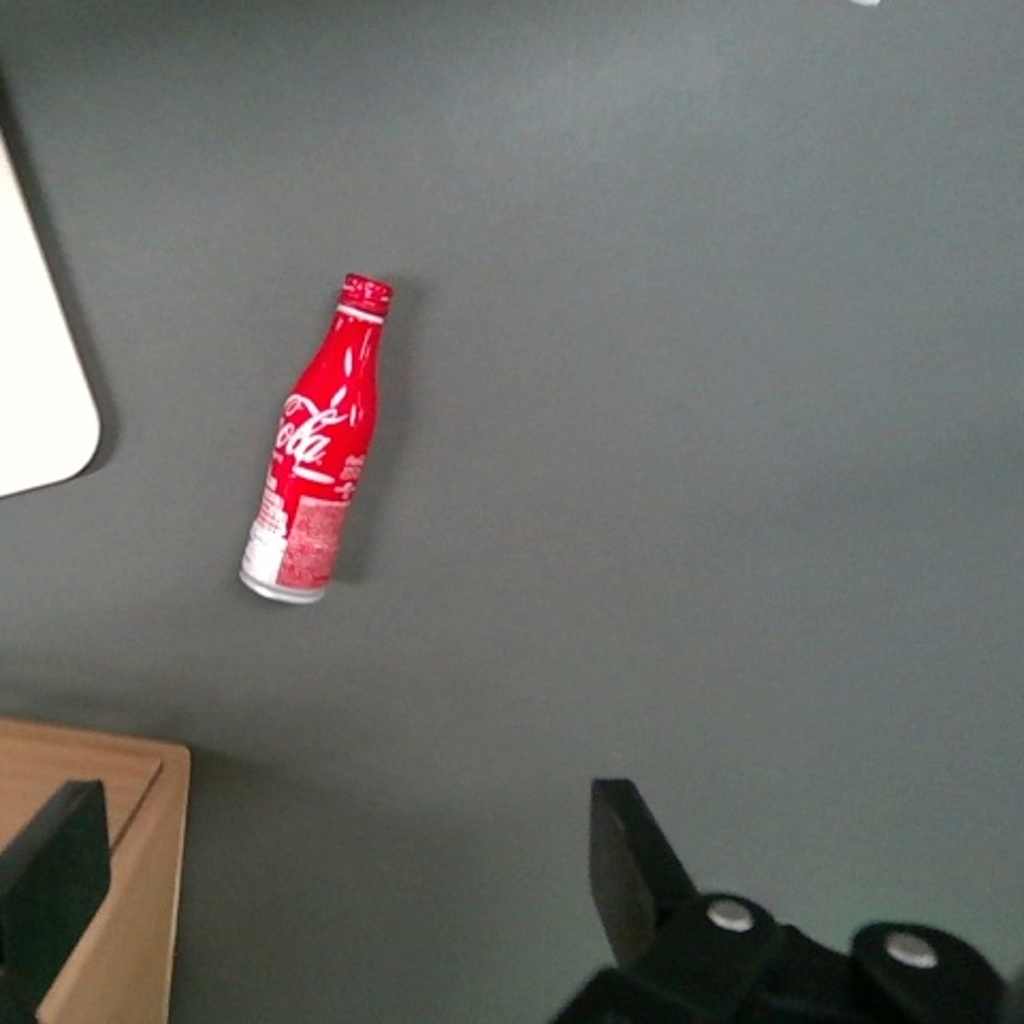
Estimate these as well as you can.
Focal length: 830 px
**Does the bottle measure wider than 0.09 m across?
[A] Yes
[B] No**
[B] No

